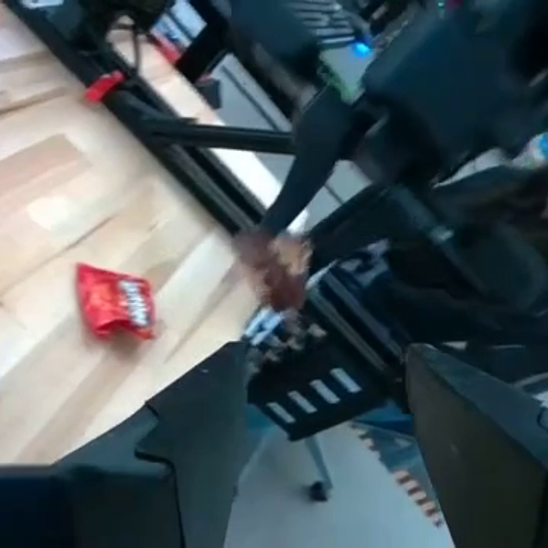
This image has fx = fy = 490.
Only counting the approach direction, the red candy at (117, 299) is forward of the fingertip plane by 30.0 cm.
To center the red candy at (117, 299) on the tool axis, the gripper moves 15.6 cm to the left and 10.8 cm down.
